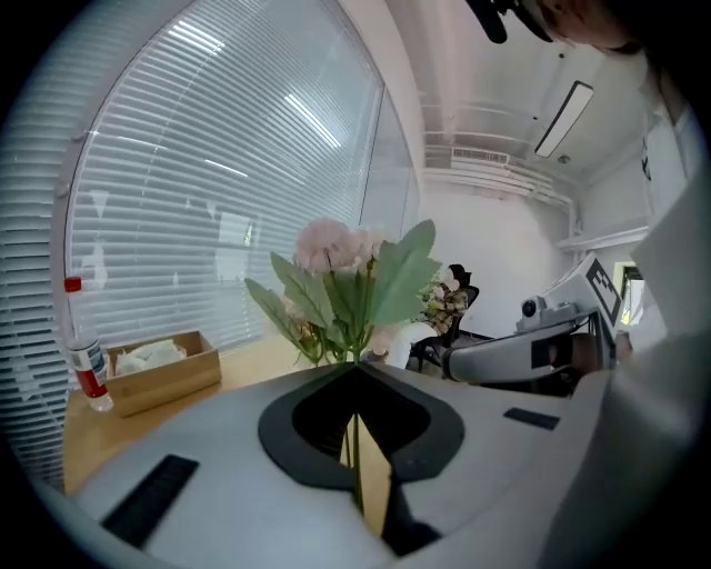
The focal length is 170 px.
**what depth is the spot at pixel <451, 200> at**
Roughly 2651 mm.

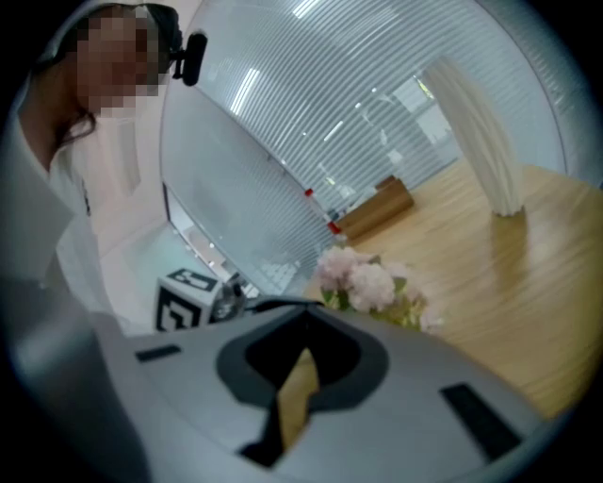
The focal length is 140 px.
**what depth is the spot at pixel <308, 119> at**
Roughly 418 mm.

